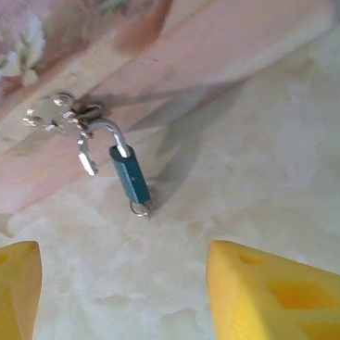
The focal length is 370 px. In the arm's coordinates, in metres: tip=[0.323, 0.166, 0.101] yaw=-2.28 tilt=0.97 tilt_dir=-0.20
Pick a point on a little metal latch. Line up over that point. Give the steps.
Little metal latch: pixel (55, 118)
Where the gripper would land: (239, 256)
Offset right in the picture ≈ -0.049 m
Offset up in the picture ≈ 0.056 m
Picture right, in the arm's axes = (cos(yaw), sin(yaw)) = (cos(-2.28), sin(-2.28)) = (-0.651, -0.759)
Picture up, in the arm's axes = (-sin(yaw), cos(yaw)) = (0.759, -0.651)
Move = offset right × picture right + offset up × picture up = -0.049 × (-0.651, -0.759) + 0.056 × (0.759, -0.651) = (0.074, 0.001) m
New position = tip + move = (0.323, 0.166) + (0.074, 0.001) = (0.397, 0.167) m
Length of the move = √(0.074² + 0.001²) = 0.074 m
Lined up before the move (within 0.02 m)? 0.074 ≥ 0.02, so no
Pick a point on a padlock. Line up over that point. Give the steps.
Padlock: pixel (129, 171)
Where the gripper would land: (239, 256)
Offset right in the picture ≈ -0.038 m
Offset up in the picture ≈ 0.038 m
Picture right, in the arm's axes = (cos(yaw), sin(yaw)) = (cos(-2.28), sin(-2.28)) = (-0.651, -0.759)
Picture up, in the arm's axes = (-sin(yaw), cos(yaw)) = (0.759, -0.651)
Move = offset right × picture right + offset up × picture up = -0.038 × (-0.651, -0.759) + 0.038 × (0.759, -0.651) = (0.054, 0.004) m
New position = tip + move = (0.323, 0.166) + (0.054, 0.004) = (0.377, 0.170) m
Length of the move = √(0.054² + 0.004²) = 0.054 m
Lined up before the move (within 0.02 m)? 0.054 ≥ 0.02, so no
